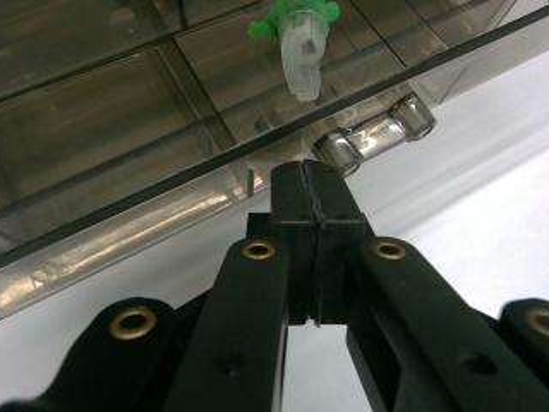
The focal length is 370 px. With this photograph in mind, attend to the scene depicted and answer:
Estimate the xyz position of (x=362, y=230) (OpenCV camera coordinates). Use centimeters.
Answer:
(1.9, 0.5, 8.2)

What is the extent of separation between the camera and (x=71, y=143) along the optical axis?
0.482 feet

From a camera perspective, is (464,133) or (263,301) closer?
(263,301)

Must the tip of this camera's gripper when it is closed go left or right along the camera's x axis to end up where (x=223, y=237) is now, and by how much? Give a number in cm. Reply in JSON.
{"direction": "left", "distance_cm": 2.4}

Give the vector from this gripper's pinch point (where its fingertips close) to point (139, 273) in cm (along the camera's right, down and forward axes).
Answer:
(-5.5, 3.0, 3.0)

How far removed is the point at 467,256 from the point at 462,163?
0.042 m

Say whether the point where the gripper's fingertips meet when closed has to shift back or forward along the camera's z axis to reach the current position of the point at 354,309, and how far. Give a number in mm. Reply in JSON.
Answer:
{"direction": "back", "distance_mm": 29}

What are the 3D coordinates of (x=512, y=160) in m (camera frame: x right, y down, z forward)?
(0.107, -0.020, 0.166)

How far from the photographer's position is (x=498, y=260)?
149 mm

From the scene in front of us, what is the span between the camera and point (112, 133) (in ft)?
0.500

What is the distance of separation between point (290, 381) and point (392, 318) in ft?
0.263

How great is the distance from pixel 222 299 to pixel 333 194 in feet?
0.132

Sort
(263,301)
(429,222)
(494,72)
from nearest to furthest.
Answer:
(263,301), (429,222), (494,72)

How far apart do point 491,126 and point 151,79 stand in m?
0.155

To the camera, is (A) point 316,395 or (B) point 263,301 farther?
(A) point 316,395

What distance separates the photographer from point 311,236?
8.2 centimetres

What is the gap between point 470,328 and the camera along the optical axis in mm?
57

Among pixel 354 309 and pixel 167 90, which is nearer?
pixel 354 309

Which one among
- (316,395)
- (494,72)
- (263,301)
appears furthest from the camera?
(494,72)

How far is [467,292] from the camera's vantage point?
144 millimetres

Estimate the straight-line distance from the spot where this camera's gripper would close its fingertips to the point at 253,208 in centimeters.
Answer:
3.7

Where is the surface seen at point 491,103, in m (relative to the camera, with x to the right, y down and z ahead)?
(0.103, -0.049, 0.176)

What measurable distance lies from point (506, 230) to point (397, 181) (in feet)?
0.162

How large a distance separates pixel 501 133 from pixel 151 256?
16.3cm

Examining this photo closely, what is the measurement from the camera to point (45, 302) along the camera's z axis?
13.2 centimetres

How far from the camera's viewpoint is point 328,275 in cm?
8.2

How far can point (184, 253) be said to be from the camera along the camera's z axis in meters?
0.142
